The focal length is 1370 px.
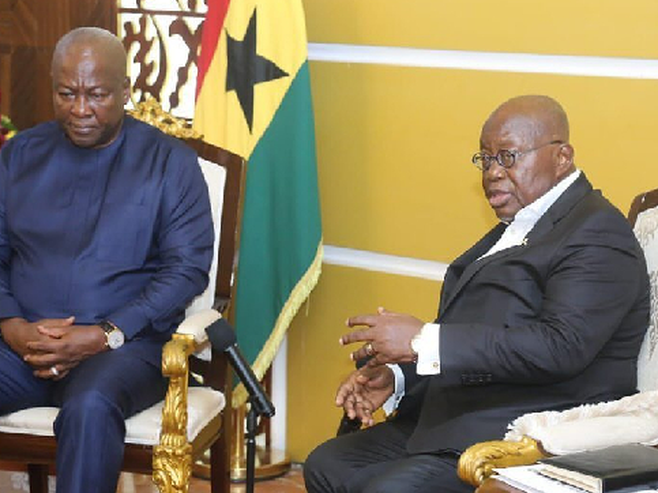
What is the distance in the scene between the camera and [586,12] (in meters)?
4.22

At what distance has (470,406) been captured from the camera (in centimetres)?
324

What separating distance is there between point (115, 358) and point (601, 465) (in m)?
1.59

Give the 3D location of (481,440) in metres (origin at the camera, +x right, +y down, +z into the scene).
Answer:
(0.35, 0.45, 3.17)

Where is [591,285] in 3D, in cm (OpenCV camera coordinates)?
(60, 9, 311)

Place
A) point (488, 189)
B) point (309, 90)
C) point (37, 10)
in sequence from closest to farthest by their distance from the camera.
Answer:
point (488, 189), point (309, 90), point (37, 10)

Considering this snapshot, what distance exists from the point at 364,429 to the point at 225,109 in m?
1.65

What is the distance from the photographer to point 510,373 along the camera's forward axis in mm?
3116

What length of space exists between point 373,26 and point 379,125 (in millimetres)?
344

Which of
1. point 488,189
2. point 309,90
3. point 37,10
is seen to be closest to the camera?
point 488,189

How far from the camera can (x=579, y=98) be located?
14.0ft

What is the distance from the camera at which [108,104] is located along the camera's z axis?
3.97 meters

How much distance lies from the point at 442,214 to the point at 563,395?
1.53 meters

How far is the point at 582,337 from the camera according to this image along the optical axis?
3072 millimetres

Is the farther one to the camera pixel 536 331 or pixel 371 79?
pixel 371 79

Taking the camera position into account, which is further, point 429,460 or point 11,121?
point 11,121

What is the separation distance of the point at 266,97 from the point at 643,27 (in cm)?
132

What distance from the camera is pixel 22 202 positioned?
4046 millimetres

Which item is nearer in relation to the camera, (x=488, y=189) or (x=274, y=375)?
(x=488, y=189)

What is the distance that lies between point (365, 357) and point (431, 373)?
27 cm

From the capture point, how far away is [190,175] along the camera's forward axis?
4.03 metres

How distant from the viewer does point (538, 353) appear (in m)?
3.08

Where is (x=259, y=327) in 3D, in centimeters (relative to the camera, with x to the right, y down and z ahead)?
(-25, 29, 482)
